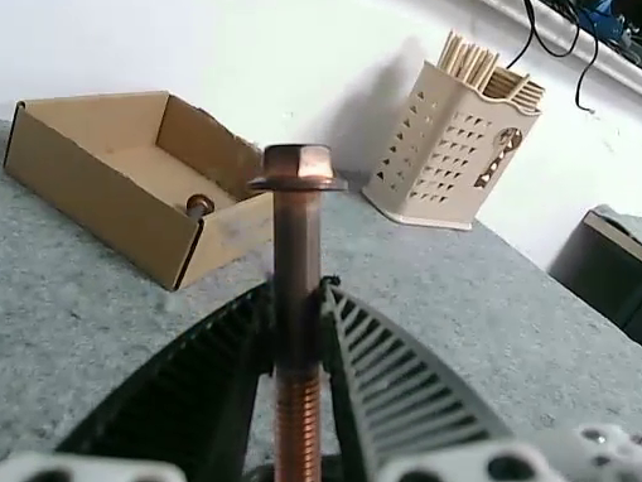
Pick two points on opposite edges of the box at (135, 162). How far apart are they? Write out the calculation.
Real size ≈ 17.1 cm
Opposite edges: (47, 99), (252, 247)
Size in pixels = √((252 − 47)² + (247 − 99)²) = 253 px
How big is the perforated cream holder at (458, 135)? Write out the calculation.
Real size ≈ 15.7 cm
Opposite edges: (412, 224), (480, 91)
Size in pixels = √((480 − 412)² + (224 − 91)²) = 149 px
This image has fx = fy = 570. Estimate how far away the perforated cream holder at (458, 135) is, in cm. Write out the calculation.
Distance = focal length × real size ÷ size in pixels = 570 × 15.7 ÷ 149 = 60.1 cm
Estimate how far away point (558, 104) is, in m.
0.812
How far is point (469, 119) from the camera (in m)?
0.556
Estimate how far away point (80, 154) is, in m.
0.352
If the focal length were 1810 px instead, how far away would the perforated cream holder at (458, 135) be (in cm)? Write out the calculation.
Distance = focal length × real size ÷ size in pixels = 1810 × 15.7 ÷ 149 = 190.7 cm
